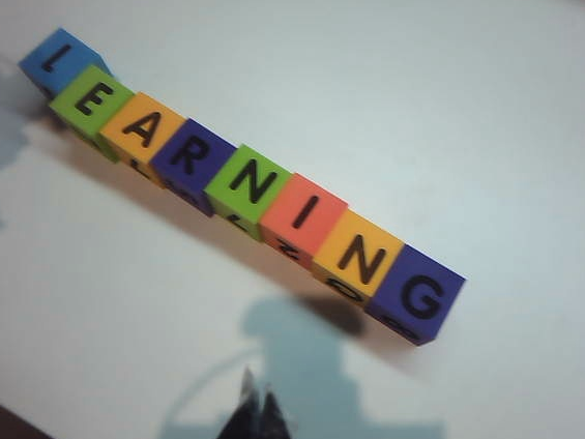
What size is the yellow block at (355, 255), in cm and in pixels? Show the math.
Actual size ≈ 5.8 cm
Opposite edges: (335, 288), (375, 225)
Size in the image = √((375 − 335)² + (288 − 225)²) = 75 px
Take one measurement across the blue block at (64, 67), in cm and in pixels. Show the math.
Actual size ≈ 5.3 cm
Opposite edges: (40, 88), (88, 47)
Size in the image = √((88 − 40)² + (88 − 47)²) = 63 px
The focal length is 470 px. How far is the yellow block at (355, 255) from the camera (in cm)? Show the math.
Depth = focal length × actual size / size in the image = 470 × 5.8 / 75 = 36.3 cm
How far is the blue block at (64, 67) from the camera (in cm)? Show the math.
Depth = focal length × actual size / size in the image = 470 × 5.3 / 63 = 39.5 cm
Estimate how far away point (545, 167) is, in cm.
42.7
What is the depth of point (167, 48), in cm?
47.2
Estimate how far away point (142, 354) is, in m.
0.37
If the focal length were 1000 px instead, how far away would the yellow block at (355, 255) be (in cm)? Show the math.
Depth = focal length × actual size / size in the image = 1000 × 5.8 / 75 = 77.3 cm
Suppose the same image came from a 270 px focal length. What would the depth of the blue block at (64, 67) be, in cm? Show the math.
Depth = focal length × actual size / size in the image = 270 × 5.3 / 63 = 22.7 cm
